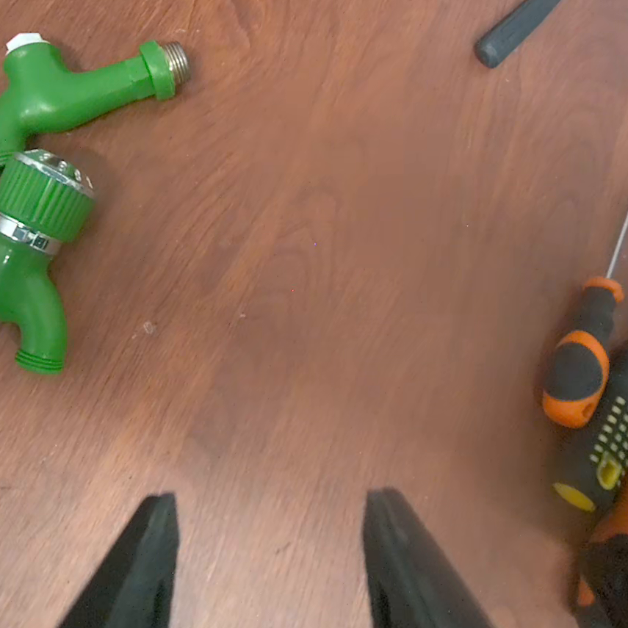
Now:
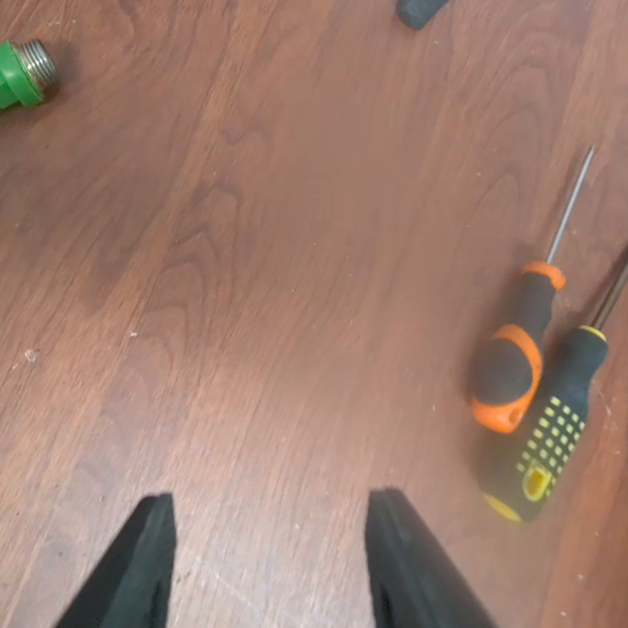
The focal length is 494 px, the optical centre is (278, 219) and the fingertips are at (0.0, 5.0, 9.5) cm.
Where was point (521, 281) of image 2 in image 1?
[585, 293]
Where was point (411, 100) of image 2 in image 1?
[486, 128]
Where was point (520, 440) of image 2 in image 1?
[591, 434]
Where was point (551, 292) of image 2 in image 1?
[612, 304]
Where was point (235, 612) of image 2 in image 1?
[329, 587]
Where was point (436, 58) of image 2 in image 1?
[507, 94]
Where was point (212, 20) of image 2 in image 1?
[317, 42]
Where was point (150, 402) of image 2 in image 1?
[256, 380]
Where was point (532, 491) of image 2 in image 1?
[606, 481]
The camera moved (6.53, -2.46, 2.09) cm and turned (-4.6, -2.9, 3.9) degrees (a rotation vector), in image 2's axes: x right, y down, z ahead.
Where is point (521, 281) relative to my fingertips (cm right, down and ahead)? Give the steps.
Match in image 1: (585, 293)
Lens distortion: small
Corrected for the turn = (585, 293) rotated by (4.6, 2.9, -3.9) degrees = (622, 232)
Shift in x = 622 - 521 = 101 px
Pixels from centre = 622 - 278 = 344 px
Depth = (focal length × move right - pixels from centre × move ahead) / shift = (494 × 6.53 - 344 × 2.09) / 101 = (3225.82 - 718.96) / 101 = 2506.86 / 101 = 24.8 cm
Right of the camera ≈ 12.3 cm
Down from the camera ≈ 2.9 cm
From the fingertips = (right, down, depth) - fingertips = (12.3, 2.9, 24.8) - (0.0, 5.0, 9.5) = (12.3, -2.1, 15.3) cm
If I closed now, would that point be between the fingertips? no
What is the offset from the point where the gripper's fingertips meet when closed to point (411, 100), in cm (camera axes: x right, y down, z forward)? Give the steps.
Match in image 1: (486, 128)
Lens distortion: small
Corrected for the turn = (486, 128) rotated by (4.6, 2.9, -3.9) degrees = (512, 68)
Shift in x = 512 - 411 = 101 px
Pixels from centre = 512 - 278 = 234 px
Depth = (focal length × move right - pixels from centre × move ahead) / shift = (494 × 6.53 - 234 × 2.09) / 101 = (3225.82 - 489.06) / 101 = 2736.76 / 101 = 27.1 cm
Right of the camera ≈ 7.3 cm
Down from the camera ≈ -6.1 cm
From the fingertips = (right, down, depth) - fingertips = (7.3, -6.1, 27.1) - (0.0, 5.0, 9.5) = (7.3, -11.1, 17.6) cm
If I closed now, would that point be between the fingertips? no
